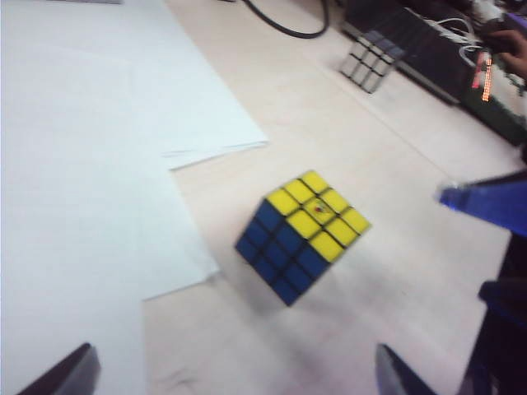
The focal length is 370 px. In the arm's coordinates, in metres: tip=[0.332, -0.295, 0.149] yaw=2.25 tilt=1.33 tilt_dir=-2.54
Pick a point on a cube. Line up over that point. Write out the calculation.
Cube: pixel (305, 225)
Where the gripper would land: below the picture
Error right in the picture ≈ 0.052 m
Error up in the picture ≈ 0.111 m
Picture right, in the arm's axes = (cos(yaw), sin(yaw)) = (cos(2.25), sin(2.25)) = (-0.628, 0.778)
Picture up, in the arm's axes = (-sin(yaw), cos(yaw)) = (-0.778, -0.628)
Move = error right × picture right + error up × picture up = 0.052 × (-0.628, 0.778) + 0.111 × (-0.778, -0.628) = (-0.119, -0.029) m
Target = tip + move = (0.332, -0.295) + (-0.119, -0.029) = (0.213, -0.324) m
Distance to move = √((-0.119)² + (-0.029)²) = 0.122 m
Lined up before moving (within 0.02 m)? 0.122 ≥ 0.02, so no
